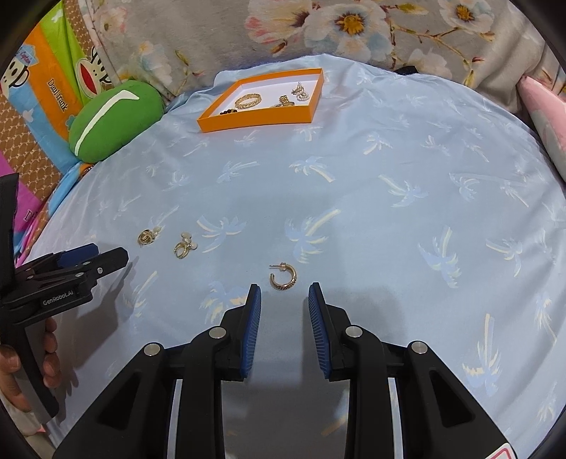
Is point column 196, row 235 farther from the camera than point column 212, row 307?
Yes.
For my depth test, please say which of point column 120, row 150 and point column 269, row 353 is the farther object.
point column 120, row 150
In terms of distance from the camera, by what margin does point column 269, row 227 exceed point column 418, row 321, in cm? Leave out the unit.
6.9
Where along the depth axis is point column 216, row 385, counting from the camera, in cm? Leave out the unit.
5.1
